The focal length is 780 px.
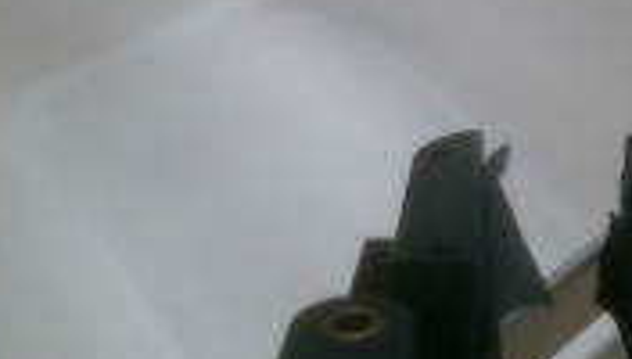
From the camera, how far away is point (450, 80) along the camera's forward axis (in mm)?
311

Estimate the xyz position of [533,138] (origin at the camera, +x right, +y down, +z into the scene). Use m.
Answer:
(0.082, -0.015, 0.285)

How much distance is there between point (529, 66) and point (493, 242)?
0.206 metres

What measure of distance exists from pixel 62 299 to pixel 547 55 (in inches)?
7.11

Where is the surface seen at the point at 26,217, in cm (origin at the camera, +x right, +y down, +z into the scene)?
(-9.7, 1.3, 29.9)

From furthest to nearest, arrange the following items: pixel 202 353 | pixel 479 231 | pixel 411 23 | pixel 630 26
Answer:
pixel 411 23, pixel 202 353, pixel 630 26, pixel 479 231

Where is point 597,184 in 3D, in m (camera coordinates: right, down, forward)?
(0.100, 0.002, 0.265)

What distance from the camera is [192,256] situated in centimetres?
28.5

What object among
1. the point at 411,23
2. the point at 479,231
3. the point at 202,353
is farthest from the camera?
the point at 411,23

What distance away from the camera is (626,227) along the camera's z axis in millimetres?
90

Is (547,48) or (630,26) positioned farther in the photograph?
(547,48)

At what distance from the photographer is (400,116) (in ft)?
1.018

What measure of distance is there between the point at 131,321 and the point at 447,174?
0.658ft

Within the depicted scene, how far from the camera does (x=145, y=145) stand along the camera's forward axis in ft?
1.044

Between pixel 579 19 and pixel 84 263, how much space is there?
187 mm

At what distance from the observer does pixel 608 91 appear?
0.821 ft

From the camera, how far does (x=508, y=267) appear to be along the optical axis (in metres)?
0.087

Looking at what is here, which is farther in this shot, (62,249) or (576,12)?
(62,249)

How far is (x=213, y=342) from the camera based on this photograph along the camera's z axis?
0.265m

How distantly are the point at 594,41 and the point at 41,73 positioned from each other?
0.219 m

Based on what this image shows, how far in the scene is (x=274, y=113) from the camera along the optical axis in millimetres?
320

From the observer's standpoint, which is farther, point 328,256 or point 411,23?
point 411,23

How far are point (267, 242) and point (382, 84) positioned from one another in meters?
0.083
